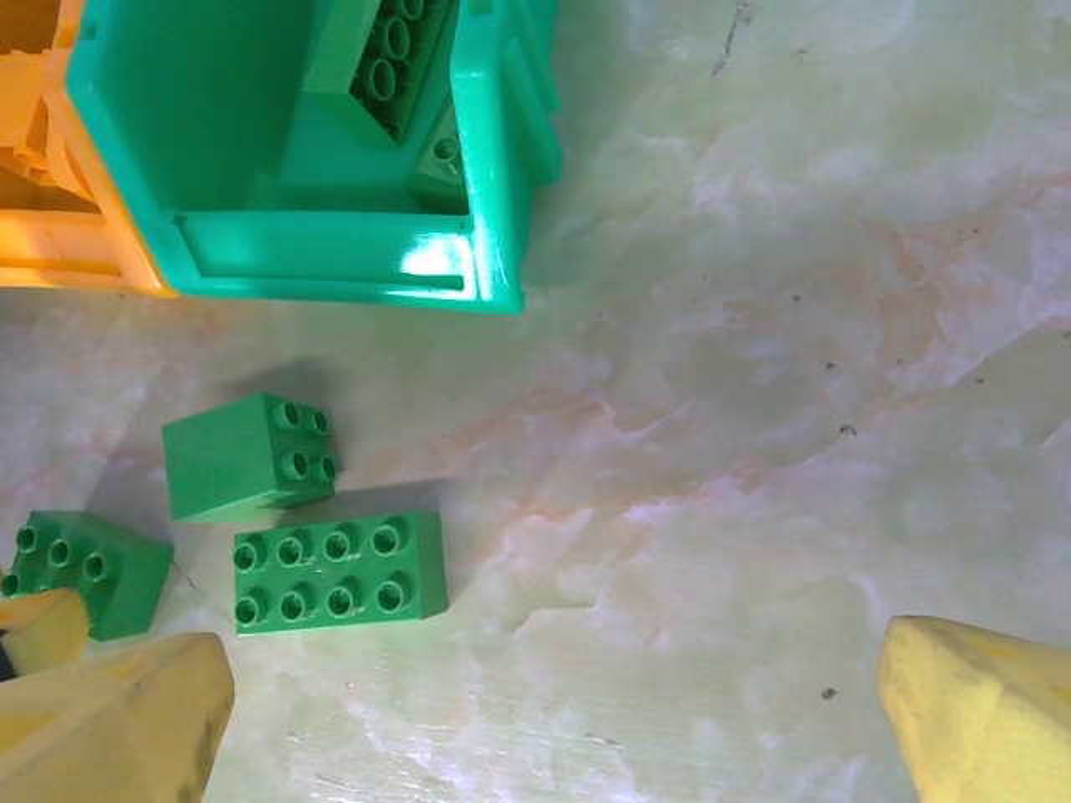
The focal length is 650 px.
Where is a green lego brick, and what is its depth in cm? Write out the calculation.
Position in the image: (355, 569)
Endpoints: (235, 583), (443, 563)
Size in the image = √((443 - 235)² + (583 - 563)²) = 209 px
Real size ≈ 6.6 cm
Depth = focal length × real size / size in the image = 650 × 6.6 / 209 = 20.5 cm
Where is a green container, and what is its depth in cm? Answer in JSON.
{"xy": [276, 176], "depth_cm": 24.4}
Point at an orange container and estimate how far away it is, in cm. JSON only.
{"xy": [69, 235], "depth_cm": 21.4}
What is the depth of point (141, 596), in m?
0.223
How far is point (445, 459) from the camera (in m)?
0.214
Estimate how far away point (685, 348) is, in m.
0.200
